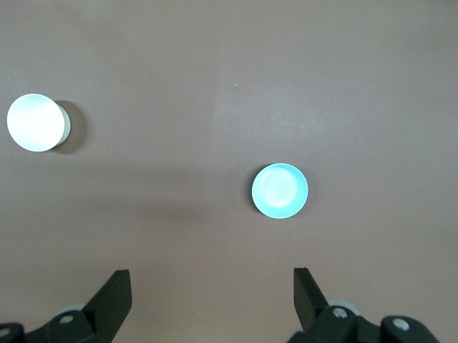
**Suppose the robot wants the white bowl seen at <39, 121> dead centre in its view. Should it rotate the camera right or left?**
left

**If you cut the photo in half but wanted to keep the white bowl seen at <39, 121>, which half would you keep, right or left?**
left

